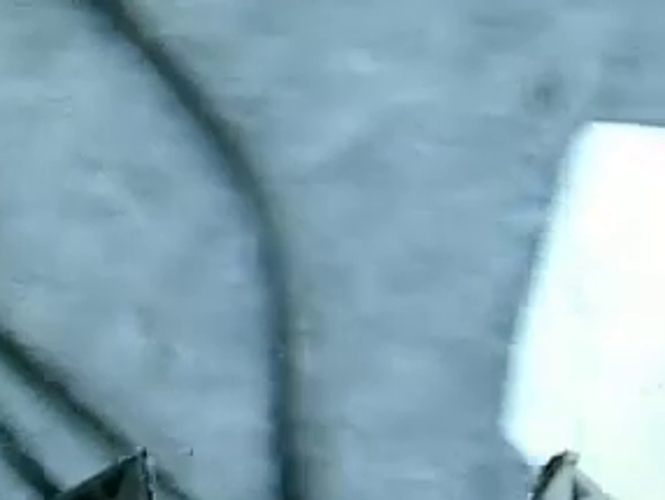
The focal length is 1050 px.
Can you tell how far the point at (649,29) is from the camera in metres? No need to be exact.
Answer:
0.16 m.
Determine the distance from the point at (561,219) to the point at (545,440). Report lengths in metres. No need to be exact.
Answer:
0.03 m.
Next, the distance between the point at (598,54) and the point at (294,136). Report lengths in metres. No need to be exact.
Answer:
0.05 m.
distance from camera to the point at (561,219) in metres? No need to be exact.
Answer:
0.16 m.
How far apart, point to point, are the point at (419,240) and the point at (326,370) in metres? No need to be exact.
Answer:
0.03 m.
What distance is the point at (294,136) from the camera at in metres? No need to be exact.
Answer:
0.17 m.
